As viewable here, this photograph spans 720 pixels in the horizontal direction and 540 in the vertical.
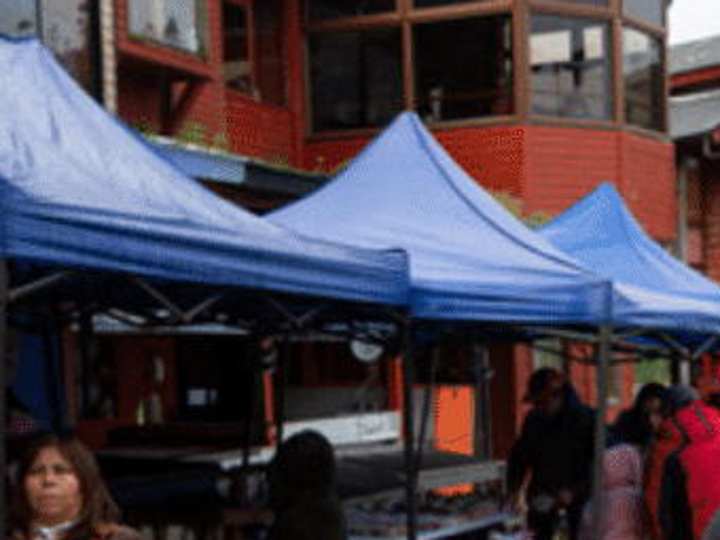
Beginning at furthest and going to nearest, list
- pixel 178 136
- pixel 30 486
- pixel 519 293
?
pixel 178 136 > pixel 519 293 > pixel 30 486

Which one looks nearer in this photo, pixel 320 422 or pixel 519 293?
pixel 519 293

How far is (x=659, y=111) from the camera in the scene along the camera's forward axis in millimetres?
21264

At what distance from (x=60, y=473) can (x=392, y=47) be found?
16.0 m

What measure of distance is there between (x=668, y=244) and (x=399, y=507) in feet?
41.5

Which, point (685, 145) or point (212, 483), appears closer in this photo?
point (212, 483)

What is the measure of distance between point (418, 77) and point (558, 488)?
11.1 m

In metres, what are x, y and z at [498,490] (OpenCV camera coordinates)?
(1.18, 1.87, 11.55)

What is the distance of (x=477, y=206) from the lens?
8.68 m

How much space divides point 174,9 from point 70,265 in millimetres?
10432

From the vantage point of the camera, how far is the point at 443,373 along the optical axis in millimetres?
19984

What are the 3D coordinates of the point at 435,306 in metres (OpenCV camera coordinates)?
(0.38, 0.18, 6.81)

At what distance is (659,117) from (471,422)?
5809 mm

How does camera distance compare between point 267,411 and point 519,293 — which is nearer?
point 519,293

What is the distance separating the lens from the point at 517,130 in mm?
19096

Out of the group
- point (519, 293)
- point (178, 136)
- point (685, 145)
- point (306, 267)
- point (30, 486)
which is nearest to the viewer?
point (30, 486)

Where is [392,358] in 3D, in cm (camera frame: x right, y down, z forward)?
(44, 114, 1772)

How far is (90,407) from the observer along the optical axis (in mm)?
13434

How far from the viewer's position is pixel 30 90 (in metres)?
6.27

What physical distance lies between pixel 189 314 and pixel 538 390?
11.6 ft

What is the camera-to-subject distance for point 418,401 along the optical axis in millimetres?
19220

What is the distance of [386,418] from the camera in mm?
17108

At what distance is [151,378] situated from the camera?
47.5 feet
